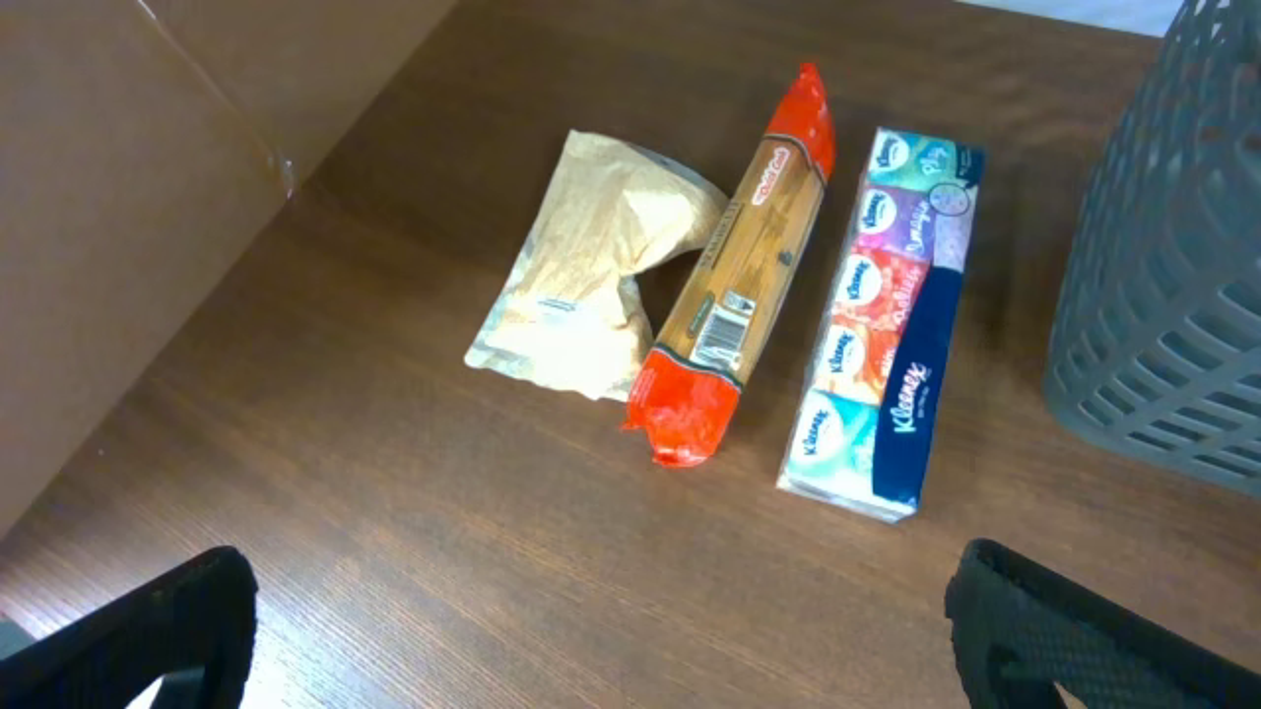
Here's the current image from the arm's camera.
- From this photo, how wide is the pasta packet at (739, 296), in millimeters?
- Around 65 millimetres across.
